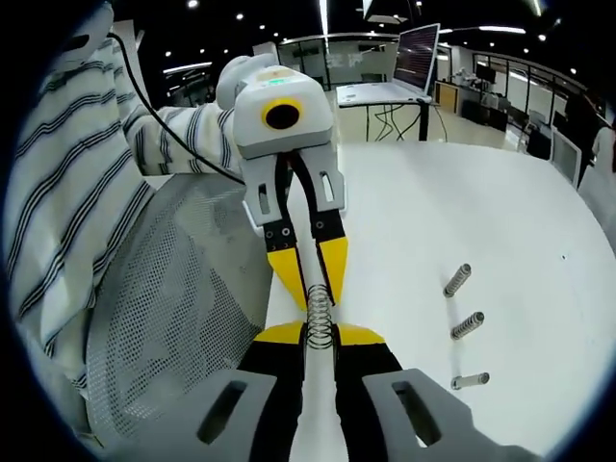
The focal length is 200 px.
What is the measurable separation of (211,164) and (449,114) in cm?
515.2

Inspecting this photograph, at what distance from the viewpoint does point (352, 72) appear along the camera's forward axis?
164.04 inches

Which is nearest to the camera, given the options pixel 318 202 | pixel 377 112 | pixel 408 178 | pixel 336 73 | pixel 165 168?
pixel 318 202

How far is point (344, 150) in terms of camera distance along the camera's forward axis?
528mm

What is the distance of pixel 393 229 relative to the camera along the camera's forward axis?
0.307 metres

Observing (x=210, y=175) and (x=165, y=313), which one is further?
(x=210, y=175)

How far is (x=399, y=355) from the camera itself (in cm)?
18.2

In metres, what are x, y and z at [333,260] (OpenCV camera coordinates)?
(0.012, 0.017, 0.143)

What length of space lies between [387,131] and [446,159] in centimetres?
52.9

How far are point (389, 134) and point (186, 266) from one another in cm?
99.2

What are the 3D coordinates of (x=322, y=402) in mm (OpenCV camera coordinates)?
(7, 174, 159)

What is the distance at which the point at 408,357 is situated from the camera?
17.8 cm

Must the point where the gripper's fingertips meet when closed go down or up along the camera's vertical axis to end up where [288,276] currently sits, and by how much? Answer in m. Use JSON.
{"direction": "up", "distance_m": 0.033}

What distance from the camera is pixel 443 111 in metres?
3.489

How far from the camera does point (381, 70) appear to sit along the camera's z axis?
3.931 metres

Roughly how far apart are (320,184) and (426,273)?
0.194 meters

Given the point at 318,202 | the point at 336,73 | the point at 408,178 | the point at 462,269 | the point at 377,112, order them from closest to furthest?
the point at 318,202
the point at 462,269
the point at 408,178
the point at 377,112
the point at 336,73

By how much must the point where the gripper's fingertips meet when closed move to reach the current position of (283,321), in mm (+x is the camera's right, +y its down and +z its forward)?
(-44, 44, 106)

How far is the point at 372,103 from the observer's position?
449 millimetres

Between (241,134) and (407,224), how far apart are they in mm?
278

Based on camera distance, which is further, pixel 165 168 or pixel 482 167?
pixel 482 167

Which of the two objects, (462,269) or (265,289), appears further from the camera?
(265,289)

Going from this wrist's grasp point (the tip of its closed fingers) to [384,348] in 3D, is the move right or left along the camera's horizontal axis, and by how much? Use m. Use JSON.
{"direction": "right", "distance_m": 0.026}

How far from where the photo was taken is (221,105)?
124 mm

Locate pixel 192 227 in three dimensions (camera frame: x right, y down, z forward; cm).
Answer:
(-16.9, -1.1, 24.3)

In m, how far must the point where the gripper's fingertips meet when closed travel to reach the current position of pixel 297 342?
0.044

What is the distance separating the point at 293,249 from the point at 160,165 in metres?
0.267
